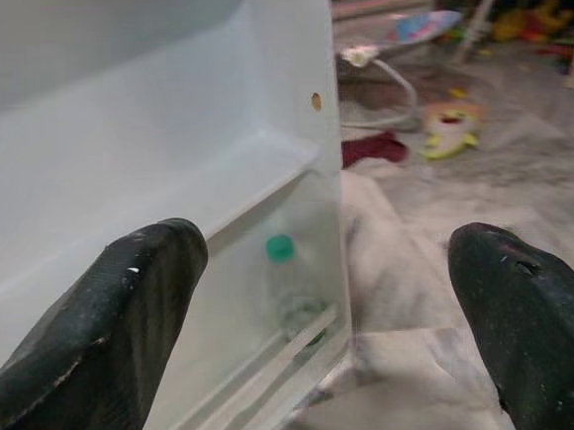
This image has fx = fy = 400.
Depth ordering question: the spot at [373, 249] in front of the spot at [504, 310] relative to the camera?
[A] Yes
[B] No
[B] No
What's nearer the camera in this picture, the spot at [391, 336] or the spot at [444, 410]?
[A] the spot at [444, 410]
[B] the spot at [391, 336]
[A] the spot at [444, 410]
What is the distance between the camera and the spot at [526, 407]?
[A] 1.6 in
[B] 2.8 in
[B] 2.8 in
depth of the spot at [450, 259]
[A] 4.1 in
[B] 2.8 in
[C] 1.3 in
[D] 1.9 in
[A] 4.1 in
